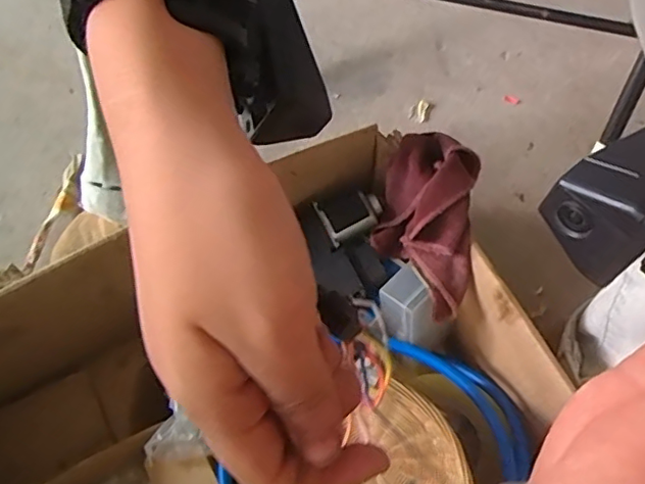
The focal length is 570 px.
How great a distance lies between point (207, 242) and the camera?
14.6 cm

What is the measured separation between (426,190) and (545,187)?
0.943 feet

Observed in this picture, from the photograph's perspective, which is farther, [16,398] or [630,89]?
[630,89]

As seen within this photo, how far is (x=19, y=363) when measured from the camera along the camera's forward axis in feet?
1.780

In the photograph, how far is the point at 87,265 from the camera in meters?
0.492

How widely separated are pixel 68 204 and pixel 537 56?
648 mm

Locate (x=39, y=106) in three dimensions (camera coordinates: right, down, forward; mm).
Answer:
(-386, -184, 765)

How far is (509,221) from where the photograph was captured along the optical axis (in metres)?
0.700

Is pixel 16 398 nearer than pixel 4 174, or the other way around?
pixel 16 398

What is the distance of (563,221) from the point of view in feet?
0.545

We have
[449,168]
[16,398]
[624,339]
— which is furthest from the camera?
[16,398]

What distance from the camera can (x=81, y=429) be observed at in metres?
0.579

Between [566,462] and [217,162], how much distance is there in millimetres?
103

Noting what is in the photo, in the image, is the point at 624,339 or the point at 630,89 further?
the point at 630,89

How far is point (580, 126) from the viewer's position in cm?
75.2

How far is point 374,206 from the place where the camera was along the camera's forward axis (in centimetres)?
56.3

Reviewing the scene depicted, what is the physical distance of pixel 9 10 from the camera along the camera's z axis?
826mm

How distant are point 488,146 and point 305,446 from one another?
62.9 cm

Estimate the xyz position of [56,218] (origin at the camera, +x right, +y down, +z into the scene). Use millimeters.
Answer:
(-311, -28, 657)

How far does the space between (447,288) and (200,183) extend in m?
0.391

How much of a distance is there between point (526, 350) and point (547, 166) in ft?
1.094

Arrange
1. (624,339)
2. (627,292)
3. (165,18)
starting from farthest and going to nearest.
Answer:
(624,339) > (627,292) > (165,18)

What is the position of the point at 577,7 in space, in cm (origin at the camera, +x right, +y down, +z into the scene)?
(36.3, -33.5, 82.7)
